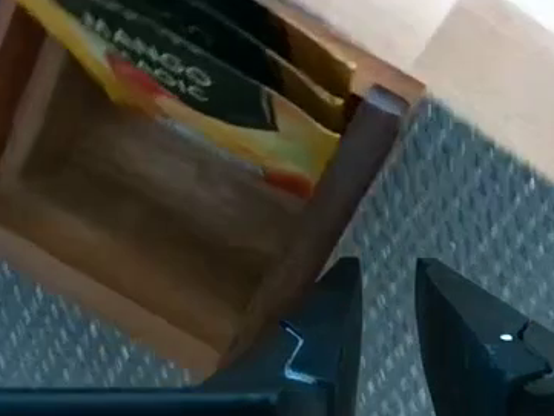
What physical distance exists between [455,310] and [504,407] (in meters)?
0.019

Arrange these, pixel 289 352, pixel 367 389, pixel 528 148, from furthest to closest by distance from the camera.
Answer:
pixel 367 389, pixel 528 148, pixel 289 352

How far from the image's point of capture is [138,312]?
0.118 meters

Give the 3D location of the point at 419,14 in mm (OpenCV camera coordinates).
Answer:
(40, -54, 133)

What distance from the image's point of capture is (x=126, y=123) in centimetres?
14.7

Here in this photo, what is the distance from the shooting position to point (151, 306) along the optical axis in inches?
4.68

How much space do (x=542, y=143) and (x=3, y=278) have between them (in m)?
0.181

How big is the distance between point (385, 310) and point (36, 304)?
12.0 cm

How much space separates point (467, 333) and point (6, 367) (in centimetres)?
17.7

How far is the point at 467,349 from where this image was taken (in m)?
0.073

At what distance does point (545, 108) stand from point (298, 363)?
10.8 cm

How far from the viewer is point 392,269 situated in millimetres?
149

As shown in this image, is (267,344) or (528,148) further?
(528,148)

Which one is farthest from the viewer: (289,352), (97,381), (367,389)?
(97,381)

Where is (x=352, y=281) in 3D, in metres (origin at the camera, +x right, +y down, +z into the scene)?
(0.014, 0.014, 0.091)

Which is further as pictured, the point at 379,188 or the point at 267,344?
the point at 379,188

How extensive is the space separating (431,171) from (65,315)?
0.132m

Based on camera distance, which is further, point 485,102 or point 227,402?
point 485,102

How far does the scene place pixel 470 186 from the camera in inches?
5.43

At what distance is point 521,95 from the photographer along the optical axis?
0.426 feet

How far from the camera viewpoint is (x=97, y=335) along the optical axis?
0.590 feet

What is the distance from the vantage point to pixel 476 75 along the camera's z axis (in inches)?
5.21

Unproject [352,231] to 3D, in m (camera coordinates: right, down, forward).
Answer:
(0.023, 0.007, 0.149)
